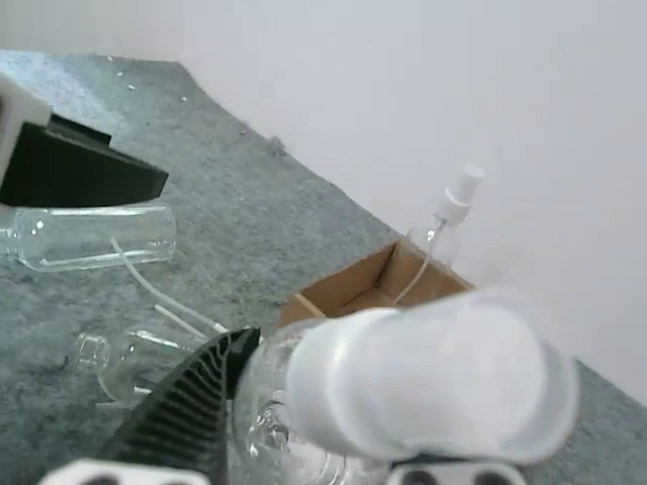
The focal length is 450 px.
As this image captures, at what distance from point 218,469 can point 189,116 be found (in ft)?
1.88

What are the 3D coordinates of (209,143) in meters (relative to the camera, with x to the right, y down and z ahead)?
(-0.148, -0.118, 0.546)

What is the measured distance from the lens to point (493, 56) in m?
0.44

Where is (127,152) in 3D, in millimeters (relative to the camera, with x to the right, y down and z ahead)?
(-207, -92, 461)

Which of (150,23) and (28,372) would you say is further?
(150,23)

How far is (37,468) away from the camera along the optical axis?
20.6cm

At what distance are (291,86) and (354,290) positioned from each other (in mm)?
321

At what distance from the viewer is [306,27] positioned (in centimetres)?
55.1

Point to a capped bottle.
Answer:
[403, 384]

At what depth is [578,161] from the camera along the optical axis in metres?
0.41

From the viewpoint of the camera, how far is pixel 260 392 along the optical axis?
0.345 ft

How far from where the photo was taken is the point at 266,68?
1.969ft

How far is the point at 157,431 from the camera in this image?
8.2 centimetres

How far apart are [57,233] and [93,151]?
18.5cm

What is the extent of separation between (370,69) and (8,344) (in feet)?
1.40

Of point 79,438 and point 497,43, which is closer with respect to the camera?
point 79,438

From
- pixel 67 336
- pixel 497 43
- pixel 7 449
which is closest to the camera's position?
pixel 7 449

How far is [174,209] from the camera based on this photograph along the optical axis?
40.9cm
